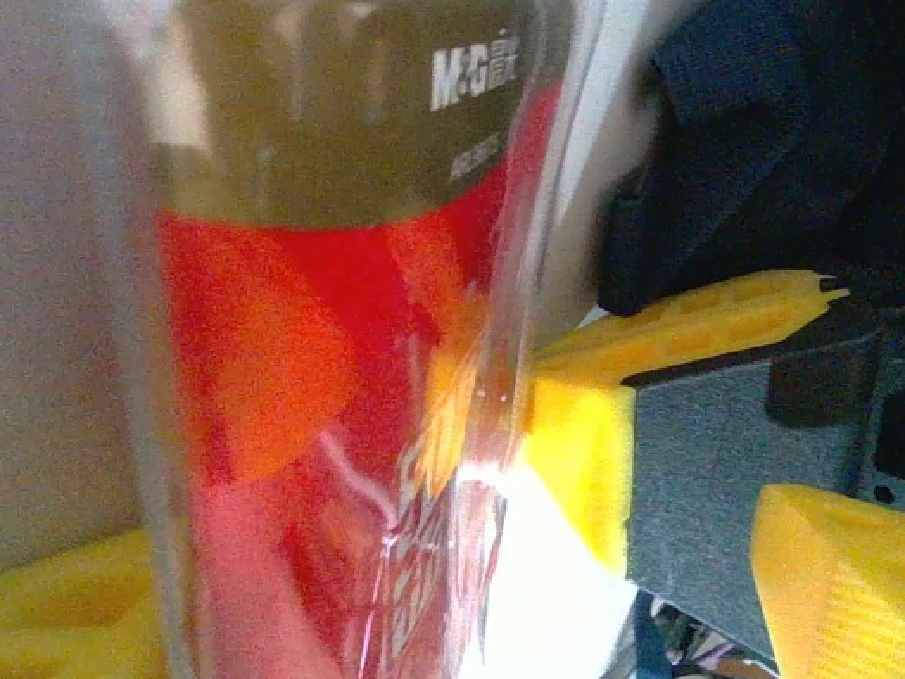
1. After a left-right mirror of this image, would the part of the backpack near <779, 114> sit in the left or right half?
left
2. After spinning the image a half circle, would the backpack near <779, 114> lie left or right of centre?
left
